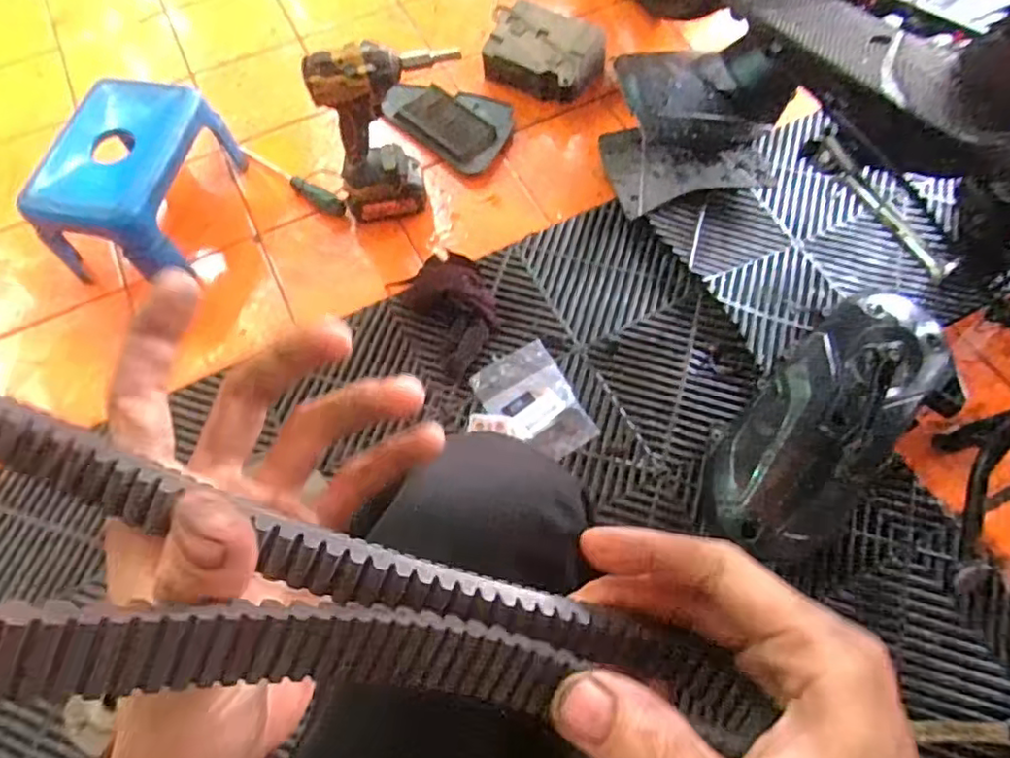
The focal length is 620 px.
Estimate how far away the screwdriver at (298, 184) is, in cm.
96.7
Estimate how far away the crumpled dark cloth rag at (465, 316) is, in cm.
85.1
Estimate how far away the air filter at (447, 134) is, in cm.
101.1
